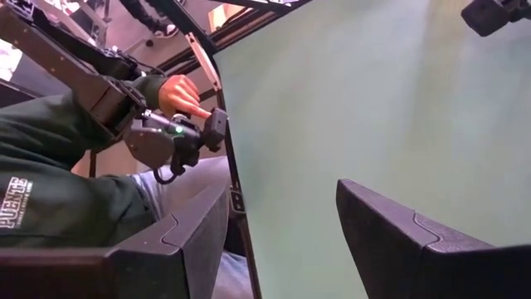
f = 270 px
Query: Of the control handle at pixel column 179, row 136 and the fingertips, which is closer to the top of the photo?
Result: the control handle at pixel column 179, row 136
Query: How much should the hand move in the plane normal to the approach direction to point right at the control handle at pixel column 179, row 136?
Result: left: 14 cm and down: 7 cm
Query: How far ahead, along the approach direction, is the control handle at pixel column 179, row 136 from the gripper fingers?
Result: approx. 29 cm
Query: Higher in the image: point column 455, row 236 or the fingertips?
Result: the fingertips
